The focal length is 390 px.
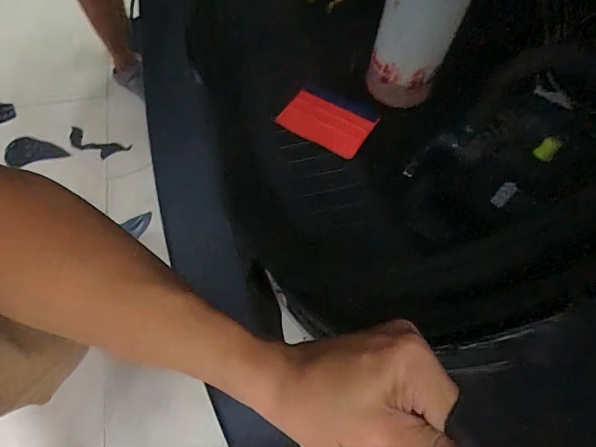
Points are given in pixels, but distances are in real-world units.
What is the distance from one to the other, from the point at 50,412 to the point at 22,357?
1.982 ft

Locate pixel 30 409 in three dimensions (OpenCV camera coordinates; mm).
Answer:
(-641, 445, 937)

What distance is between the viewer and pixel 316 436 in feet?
0.616

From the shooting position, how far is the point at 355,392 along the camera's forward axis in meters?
0.184

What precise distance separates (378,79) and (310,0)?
25.6cm

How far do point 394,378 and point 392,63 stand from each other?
1.231ft

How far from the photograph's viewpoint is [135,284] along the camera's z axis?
0.218 metres

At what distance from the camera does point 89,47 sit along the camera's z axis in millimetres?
1419

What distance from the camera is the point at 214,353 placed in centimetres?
20.6

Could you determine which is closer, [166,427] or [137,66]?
[166,427]

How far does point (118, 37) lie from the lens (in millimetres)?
1376

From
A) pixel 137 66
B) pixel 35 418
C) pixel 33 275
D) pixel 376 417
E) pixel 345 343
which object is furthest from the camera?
pixel 137 66

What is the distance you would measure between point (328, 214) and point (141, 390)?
2.630ft

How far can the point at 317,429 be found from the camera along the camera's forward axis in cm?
18.7

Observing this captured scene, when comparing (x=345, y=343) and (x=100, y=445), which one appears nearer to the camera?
(x=345, y=343)

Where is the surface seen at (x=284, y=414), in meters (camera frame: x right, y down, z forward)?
(-0.007, 0.095, 0.196)

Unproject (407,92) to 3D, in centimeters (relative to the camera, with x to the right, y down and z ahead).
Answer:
(13.3, -16.0, 48.2)

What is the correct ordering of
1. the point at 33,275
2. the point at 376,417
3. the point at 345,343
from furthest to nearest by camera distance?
the point at 33,275
the point at 345,343
the point at 376,417

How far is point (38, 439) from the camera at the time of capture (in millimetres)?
925

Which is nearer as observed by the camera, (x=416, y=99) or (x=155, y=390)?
(x=416, y=99)

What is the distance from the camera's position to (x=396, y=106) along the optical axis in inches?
19.91

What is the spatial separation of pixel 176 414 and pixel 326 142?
864 mm

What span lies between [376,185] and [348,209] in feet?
0.178
